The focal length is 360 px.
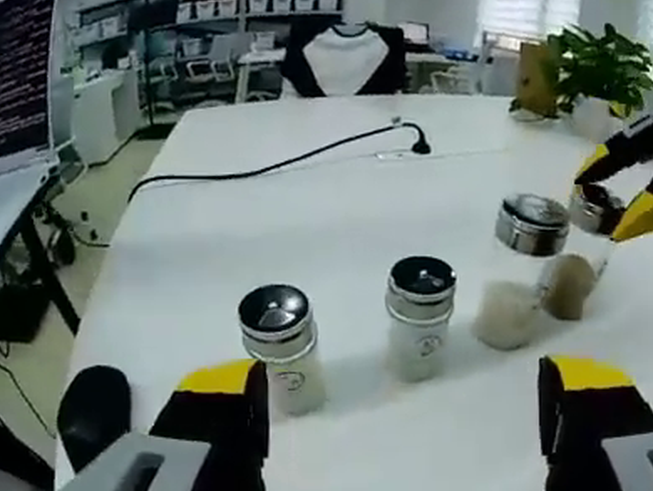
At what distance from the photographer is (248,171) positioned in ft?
1.958

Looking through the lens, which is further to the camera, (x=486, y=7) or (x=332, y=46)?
(x=486, y=7)

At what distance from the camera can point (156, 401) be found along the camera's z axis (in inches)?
9.44

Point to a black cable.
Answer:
(265,170)

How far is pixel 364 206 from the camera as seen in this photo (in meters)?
0.484

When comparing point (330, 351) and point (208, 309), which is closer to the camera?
point (330, 351)

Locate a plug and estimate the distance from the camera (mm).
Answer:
(419, 143), 642 mm

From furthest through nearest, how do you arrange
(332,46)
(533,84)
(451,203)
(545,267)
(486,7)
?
(486,7) > (332,46) > (533,84) > (451,203) > (545,267)

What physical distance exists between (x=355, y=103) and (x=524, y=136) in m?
0.526

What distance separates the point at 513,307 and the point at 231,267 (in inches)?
11.15

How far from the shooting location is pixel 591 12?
1.809m

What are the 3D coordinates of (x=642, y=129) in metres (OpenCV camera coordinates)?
(0.265, -0.095, 0.198)

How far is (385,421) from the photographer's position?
226 millimetres

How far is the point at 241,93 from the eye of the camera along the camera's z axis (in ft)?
10.433

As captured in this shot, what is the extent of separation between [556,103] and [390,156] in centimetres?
77.2

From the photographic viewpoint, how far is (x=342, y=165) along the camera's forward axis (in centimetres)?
61.1

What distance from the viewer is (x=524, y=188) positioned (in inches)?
20.35

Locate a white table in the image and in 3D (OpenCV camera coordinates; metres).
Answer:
[364,228], at (0.047, -0.021, 0.436)

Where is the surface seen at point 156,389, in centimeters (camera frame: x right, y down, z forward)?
(-14.5, 11.8, 24.9)

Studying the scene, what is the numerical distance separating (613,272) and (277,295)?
38.8 centimetres
